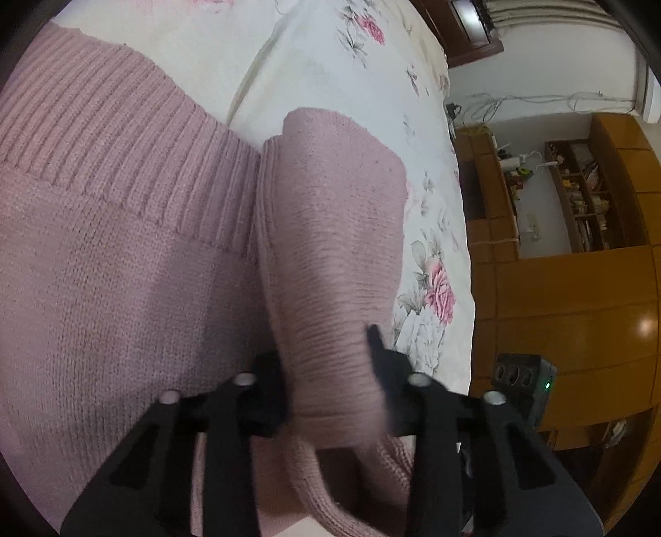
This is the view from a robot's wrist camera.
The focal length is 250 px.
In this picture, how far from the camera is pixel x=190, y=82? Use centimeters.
10.3 centimeters
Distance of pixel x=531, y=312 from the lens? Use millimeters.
1210 millimeters
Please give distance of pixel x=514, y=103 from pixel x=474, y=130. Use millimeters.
477 millimeters
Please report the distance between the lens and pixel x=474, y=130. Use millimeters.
1662 millimeters
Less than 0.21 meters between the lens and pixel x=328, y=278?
yes
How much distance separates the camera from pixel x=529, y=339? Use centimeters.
118.0 centimeters
